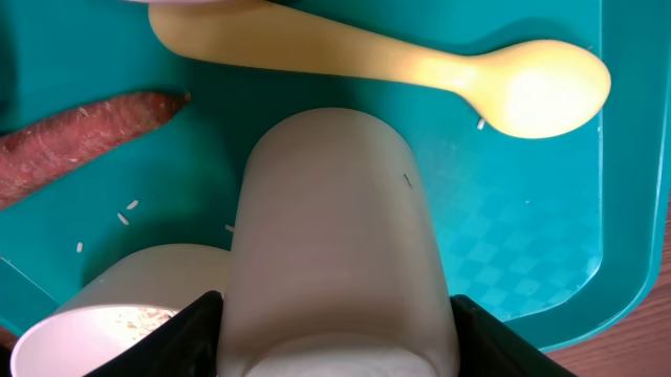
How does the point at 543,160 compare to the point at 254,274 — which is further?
the point at 543,160

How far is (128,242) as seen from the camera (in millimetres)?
158

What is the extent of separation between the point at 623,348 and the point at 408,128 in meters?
0.216

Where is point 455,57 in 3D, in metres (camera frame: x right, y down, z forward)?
(0.040, -0.045, 0.115)

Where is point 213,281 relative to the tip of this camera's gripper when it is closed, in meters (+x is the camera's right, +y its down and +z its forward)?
(-0.049, 0.004, 0.043)

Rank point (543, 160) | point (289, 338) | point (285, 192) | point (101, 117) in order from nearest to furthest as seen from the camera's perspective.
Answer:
point (289, 338), point (285, 192), point (101, 117), point (543, 160)

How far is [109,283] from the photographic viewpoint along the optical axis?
5.25 inches

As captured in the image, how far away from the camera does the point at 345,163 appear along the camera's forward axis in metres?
0.098

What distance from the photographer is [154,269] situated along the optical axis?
0.140 metres

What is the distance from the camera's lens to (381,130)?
0.121m

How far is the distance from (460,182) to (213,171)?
0.341 feet

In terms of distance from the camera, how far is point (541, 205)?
6.05 inches

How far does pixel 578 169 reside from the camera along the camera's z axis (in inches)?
5.68

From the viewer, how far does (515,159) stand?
0.141 m

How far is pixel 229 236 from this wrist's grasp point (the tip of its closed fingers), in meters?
0.079

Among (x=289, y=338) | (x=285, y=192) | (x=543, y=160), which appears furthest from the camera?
(x=543, y=160)

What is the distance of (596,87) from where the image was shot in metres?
0.118

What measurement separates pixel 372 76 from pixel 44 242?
0.547ft

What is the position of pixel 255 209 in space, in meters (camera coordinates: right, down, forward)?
(-0.023, 0.006, 0.096)

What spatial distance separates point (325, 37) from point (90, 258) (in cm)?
15.1

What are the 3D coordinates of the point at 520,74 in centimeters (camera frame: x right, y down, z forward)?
(6.2, -3.8, 11.4)

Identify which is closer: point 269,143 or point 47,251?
point 269,143

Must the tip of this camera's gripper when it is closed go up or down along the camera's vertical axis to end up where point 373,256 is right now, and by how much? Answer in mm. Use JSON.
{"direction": "up", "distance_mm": 18}

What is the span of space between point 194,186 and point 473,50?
0.120 m

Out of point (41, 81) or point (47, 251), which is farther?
point (47, 251)

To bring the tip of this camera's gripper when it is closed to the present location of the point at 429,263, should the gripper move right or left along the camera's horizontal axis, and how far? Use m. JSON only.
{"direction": "right", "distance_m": 0.025}

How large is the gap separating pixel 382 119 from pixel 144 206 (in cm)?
10.8
